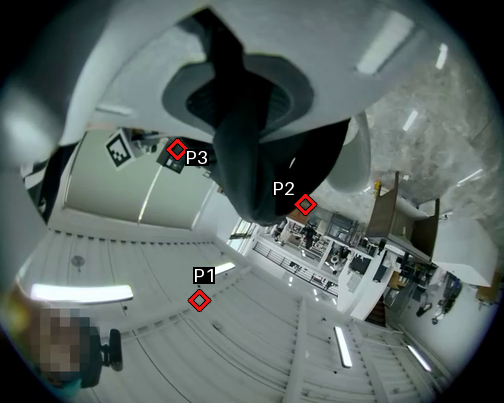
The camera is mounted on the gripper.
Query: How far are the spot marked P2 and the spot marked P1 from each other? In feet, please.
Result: 11.5 ft
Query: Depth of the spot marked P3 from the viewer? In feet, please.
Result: 5.9 ft
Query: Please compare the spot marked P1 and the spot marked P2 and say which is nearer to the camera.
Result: the spot marked P1
